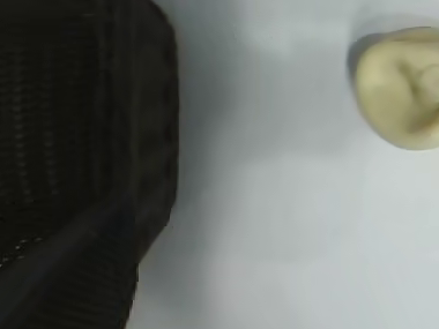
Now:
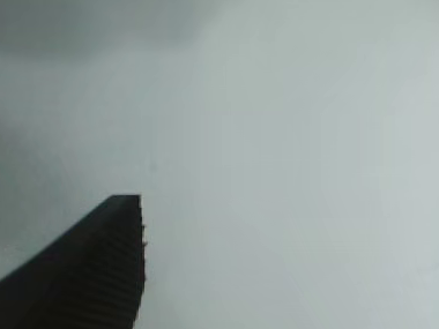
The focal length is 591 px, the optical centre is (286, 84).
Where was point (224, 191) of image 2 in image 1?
[331, 179]
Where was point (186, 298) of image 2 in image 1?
[293, 292]
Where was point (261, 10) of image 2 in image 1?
[364, 0]
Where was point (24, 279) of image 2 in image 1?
on the gripper
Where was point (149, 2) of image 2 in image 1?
[264, 0]
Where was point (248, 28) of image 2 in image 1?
[352, 17]
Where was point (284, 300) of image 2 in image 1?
[395, 305]
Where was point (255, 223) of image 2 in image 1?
[362, 215]
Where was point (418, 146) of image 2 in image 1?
out of view
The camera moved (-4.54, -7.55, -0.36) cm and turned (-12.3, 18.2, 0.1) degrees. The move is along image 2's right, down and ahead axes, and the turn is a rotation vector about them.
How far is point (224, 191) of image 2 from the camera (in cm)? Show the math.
Same point in image 1: (331, 179)
Lens distortion: small
Without the rotation = (331, 179) rotated by (12.3, -18.2, -0.1) degrees = (140, 51)
Disparity in y = 51 - 191 = -140 px
Pixels from centre = 51 - 84 = -33 px
Depth = (focal length * move down - pixels from centre * move ahead) / disparity = (591 * (-7.55) - (-33) * (-0.36)) / (-140) = (-4462.05 - 11.88) / (-140) = -4473.93 / (-140) = 32.0 cm
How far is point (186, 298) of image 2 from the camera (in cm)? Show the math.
Same point in image 1: (293, 292)
Lens distortion: small
Without the rotation = (293, 292) rotated by (12.3, -18.2, -0.1) degrees = (104, 163)
Disparity in y = 163 - 298 = -135 px
Pixels from centre = 163 - 84 = 79 px
Depth = (focal length * move down - pixels from centre * move ahead) / disparity = (591 * (-7.55) - 79 * (-0.36)) / (-135) = (-4462.05 - (-28.44)) / (-135) = -4433.61 / (-135) = 32.8 cm
